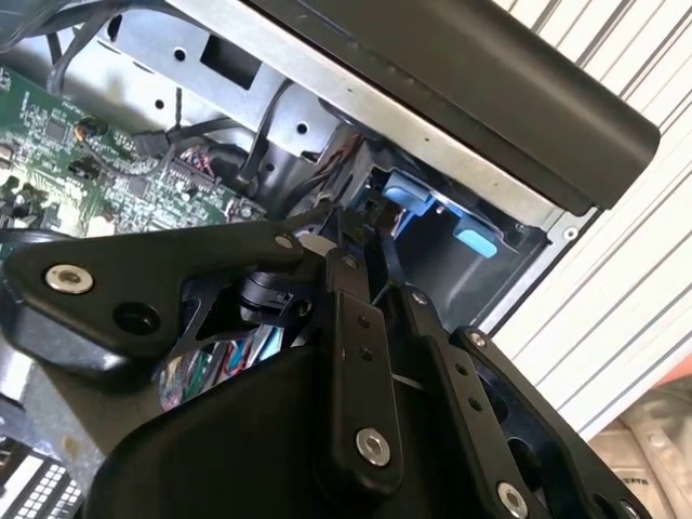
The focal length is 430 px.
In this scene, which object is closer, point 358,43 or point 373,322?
point 373,322

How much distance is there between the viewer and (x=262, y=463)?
0.203 ft

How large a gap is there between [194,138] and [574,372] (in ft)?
1.233

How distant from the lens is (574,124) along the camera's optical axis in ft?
0.430

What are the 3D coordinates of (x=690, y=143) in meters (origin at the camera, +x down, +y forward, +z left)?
(-0.081, 0.299, -0.244)

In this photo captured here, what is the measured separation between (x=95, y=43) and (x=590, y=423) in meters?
0.521

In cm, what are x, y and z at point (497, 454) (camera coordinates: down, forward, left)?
(3.4, 7.3, -2.6)

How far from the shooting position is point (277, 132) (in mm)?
200

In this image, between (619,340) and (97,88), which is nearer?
(97,88)

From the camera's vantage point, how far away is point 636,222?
1.065ft

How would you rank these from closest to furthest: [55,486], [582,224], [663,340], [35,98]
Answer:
[582,224], [35,98], [55,486], [663,340]

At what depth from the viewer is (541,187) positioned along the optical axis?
0.461 ft

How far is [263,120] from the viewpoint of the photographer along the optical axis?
0.191 meters

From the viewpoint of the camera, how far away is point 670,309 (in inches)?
14.21

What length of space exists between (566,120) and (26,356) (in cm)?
14.5

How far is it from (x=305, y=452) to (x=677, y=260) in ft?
1.270

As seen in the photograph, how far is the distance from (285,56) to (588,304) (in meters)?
0.337

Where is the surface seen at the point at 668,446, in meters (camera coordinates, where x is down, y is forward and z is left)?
(0.233, 0.527, -0.403)

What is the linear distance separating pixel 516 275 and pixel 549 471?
0.282 ft

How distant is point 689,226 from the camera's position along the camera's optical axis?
32.7cm

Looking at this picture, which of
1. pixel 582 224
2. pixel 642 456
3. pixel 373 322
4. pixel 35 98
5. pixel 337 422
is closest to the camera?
pixel 337 422

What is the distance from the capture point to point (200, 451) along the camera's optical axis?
0.059 metres

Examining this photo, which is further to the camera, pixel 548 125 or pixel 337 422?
pixel 548 125
